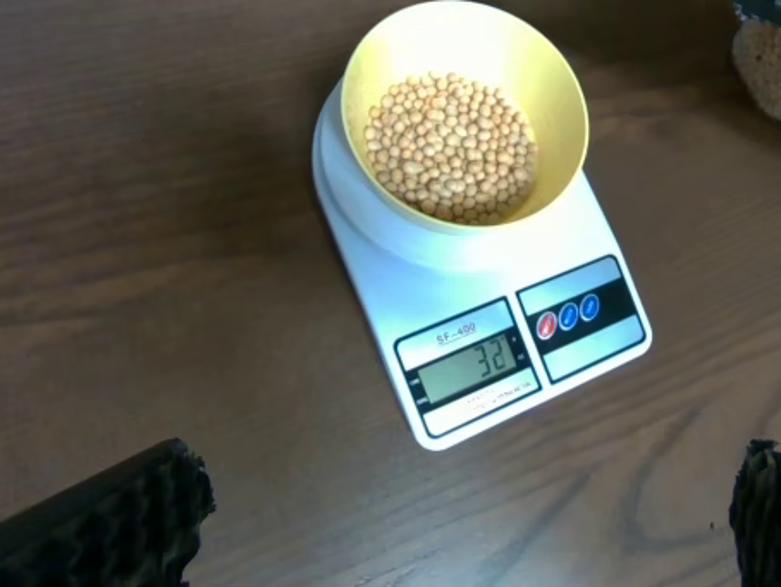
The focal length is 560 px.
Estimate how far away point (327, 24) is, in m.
0.347
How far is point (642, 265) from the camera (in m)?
0.358
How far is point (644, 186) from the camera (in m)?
0.373
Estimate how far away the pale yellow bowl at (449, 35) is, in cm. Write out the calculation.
Physical span ≈ 11.5 cm
Opposite edges: (361, 165), (566, 62)
Span in the image = √((566 − 361)² + (165 − 62)²) = 229 px
Distance from the camera = focal length × physical span ÷ span in the image = 560 × 11.5 ÷ 229 = 28.1 cm
